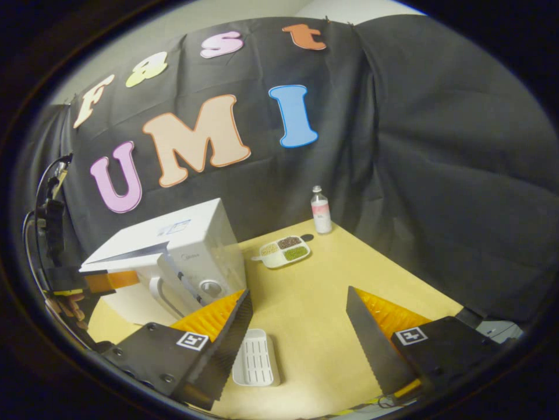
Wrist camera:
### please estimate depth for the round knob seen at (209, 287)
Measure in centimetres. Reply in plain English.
31.9 cm, roughly.

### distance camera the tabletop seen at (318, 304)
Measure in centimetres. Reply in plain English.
38.0 cm.

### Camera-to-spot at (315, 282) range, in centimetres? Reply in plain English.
About 45.8 cm.

